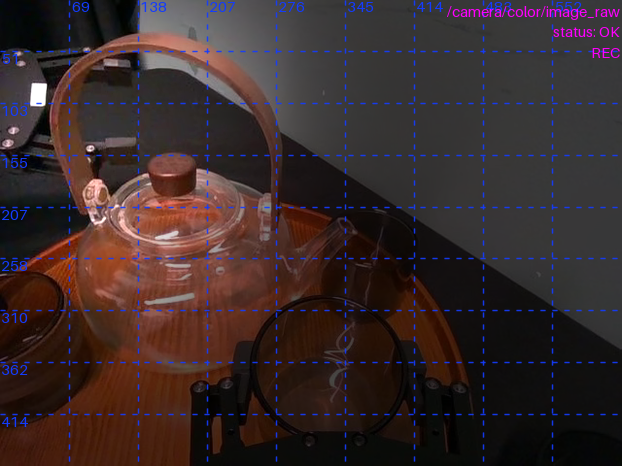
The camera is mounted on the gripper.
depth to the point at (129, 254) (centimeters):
21.3
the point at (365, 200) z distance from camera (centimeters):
43.6
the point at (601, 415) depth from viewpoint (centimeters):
24.9
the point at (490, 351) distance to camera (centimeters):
28.2
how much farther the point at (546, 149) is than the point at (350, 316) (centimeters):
10.5
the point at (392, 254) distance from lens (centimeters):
30.4
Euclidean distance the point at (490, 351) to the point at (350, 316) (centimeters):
15.4
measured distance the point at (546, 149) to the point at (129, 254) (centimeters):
30.3
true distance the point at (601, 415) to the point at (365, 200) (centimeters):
27.8
